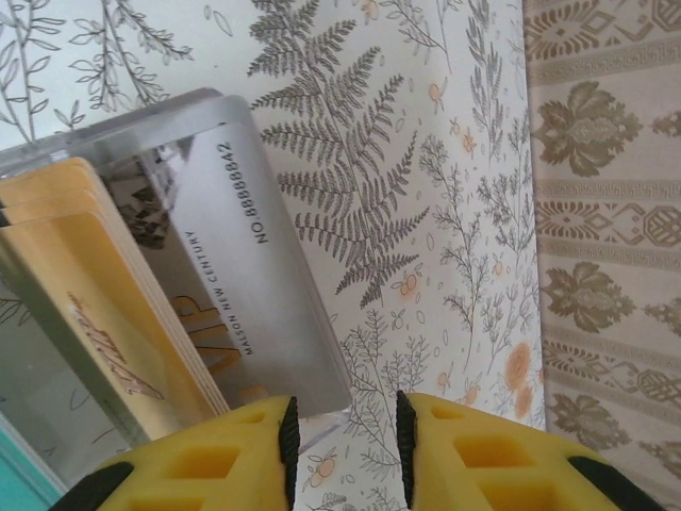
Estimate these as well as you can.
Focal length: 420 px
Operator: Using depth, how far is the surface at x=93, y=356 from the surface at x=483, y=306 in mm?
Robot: 250 mm.
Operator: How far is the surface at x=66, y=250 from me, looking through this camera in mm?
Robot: 84 mm.
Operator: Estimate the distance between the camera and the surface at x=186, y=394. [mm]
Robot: 98 mm.
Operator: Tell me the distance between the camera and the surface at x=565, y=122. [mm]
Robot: 311 mm.
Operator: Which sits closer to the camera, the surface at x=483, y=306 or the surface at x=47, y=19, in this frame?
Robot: The surface at x=47, y=19.
